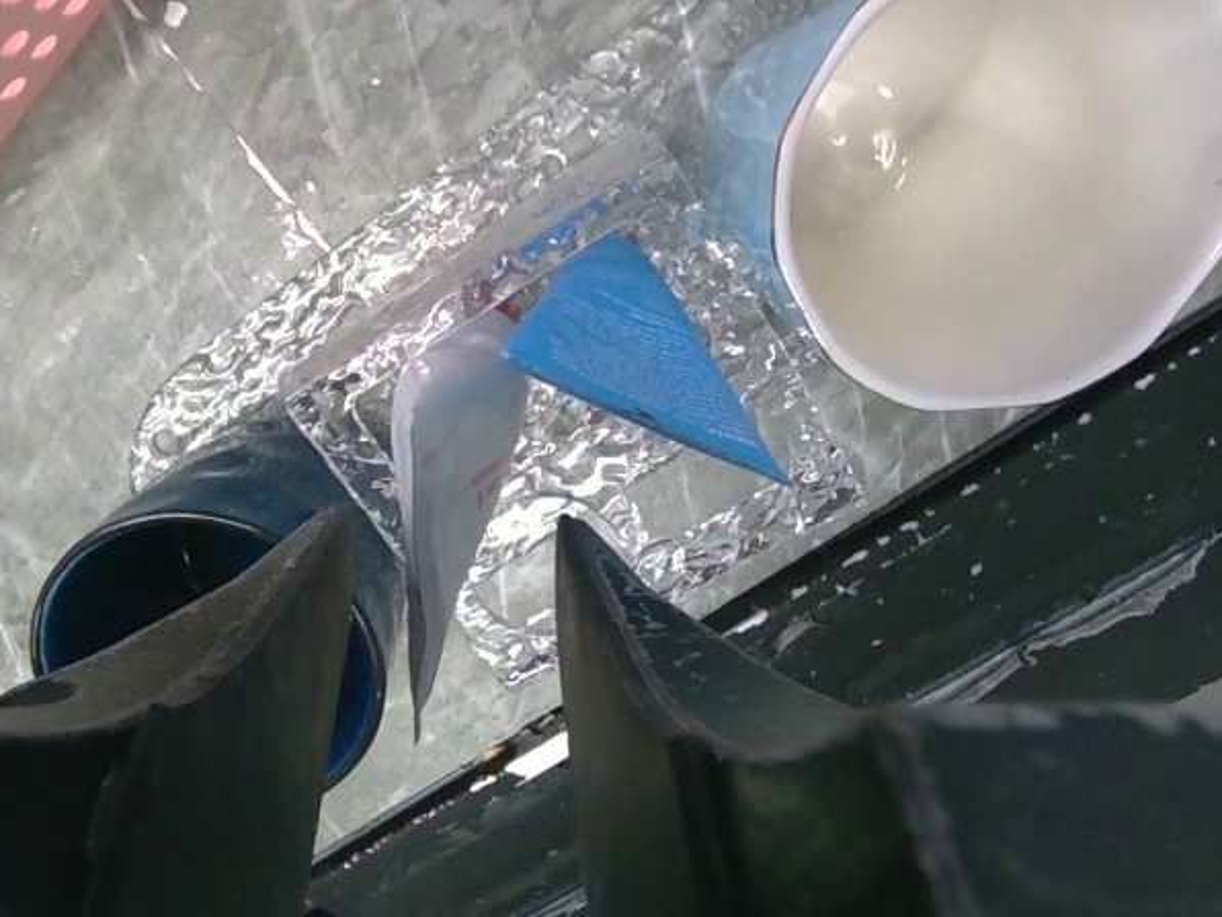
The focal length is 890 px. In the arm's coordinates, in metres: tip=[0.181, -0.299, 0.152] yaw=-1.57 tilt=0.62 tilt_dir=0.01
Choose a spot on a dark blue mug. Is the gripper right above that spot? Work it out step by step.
Dark blue mug: at (181, 563)
Where the gripper would land: (453, 534)
Error right in the picture ≈ -0.095 m
Error up in the picture ≈ -0.063 m
Picture right, in the arm's axes = (cos(yaw), sin(yaw)) = (cos(-1.57), sin(-1.57)) = (0.001, -1.000)
Picture up, in the arm's axes = (-sin(yaw), cos(yaw)) = (1.000, 0.001)
Move = error right · picture right + error up · picture up = -0.095 · (0.001, -1.000) + (-0.063) · (1.000, 0.001) = (-0.063, 0.095) m
Target = tip + move = (0.181, -0.299) + (-0.063, 0.095) = (0.118, -0.204) m
Length of the move = √((-0.063)² + 0.095²) = 0.114 m
Lined up (within 0.02 m)? 0.114 ≥ 0.02, so no
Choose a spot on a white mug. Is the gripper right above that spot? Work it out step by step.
White mug: at (983, 169)
Where the gripper would land: (453, 534)
Error right in the picture ≈ 0.131 m
Error up in the picture ≈ 0.063 m
Picture right, in the arm's axes = (cos(yaw), sin(yaw)) = (cos(-1.57), sin(-1.57)) = (0.001, -1.000)
Picture up, in the arm's axes = (-sin(yaw), cos(yaw)) = (1.000, 0.001)
Move = error right · picture right + error up · picture up = 0.131 · (0.001, -1.000) + 0.063 · (1.000, 0.001) = (0.063, -0.131) m
Target = tip + move = (0.181, -0.299) + (0.063, -0.131) = (0.244, -0.430) m
Length of the move = √(0.063² + (-0.131)²) = 0.145 m
Lined up (within 0.02 m)? 0.145 ≥ 0.02, so no
